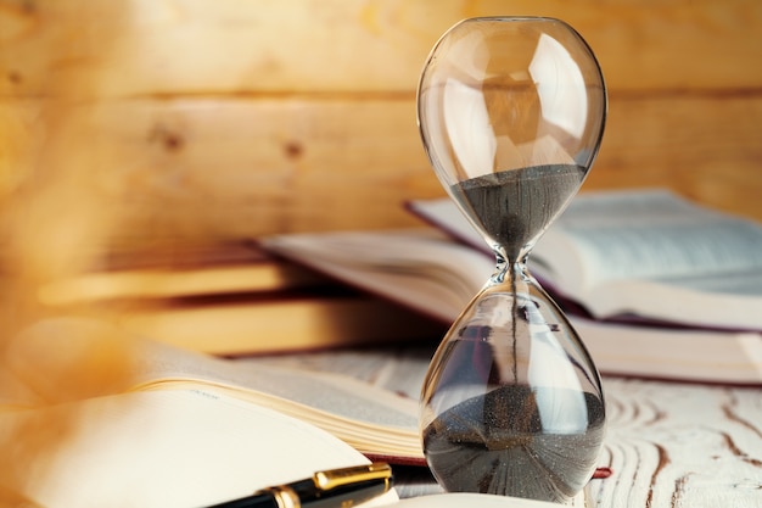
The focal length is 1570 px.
I want to know how far the pen clip at (352, 475) is from the camera. Roughly is fine.
approximately 539 mm
I want to know how far the hourglass at (513, 196) is from the camera. Roughly is fine.
approximately 556 mm
I want to know how far point (537, 406) is from the camera. Roughly is fine.
approximately 559 mm
I want to know how far point (468, 379) is from the camera. Roughly is fine.
approximately 566 mm
